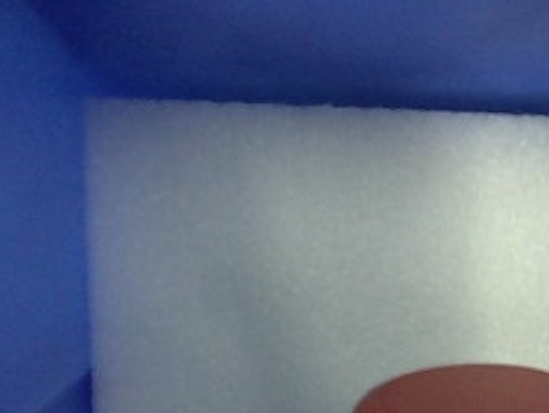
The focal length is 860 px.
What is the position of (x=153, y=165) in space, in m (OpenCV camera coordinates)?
(-0.022, -0.008, 0.167)

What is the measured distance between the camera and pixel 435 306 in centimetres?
16.1

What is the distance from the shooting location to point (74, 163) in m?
0.162

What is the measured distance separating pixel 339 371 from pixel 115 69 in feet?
0.226

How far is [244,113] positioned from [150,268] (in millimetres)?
34

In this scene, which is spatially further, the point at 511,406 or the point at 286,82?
the point at 286,82

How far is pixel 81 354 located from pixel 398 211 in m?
0.066

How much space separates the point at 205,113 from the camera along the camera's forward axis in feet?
0.542

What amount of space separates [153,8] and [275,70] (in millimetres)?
25

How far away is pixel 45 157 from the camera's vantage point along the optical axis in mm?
151

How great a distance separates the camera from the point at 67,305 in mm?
161

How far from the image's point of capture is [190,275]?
16.8cm

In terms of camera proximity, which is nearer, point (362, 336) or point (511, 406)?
point (511, 406)

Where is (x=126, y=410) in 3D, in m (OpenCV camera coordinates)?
(-0.029, 0.040, 0.172)

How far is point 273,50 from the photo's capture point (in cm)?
14.6

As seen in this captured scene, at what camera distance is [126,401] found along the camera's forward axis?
0.563 feet

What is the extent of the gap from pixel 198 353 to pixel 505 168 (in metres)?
0.069

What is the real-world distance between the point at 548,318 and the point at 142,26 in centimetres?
8.9

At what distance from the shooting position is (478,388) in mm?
143

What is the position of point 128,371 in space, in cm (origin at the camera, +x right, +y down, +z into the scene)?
(-2.8, 3.2, 17.1)
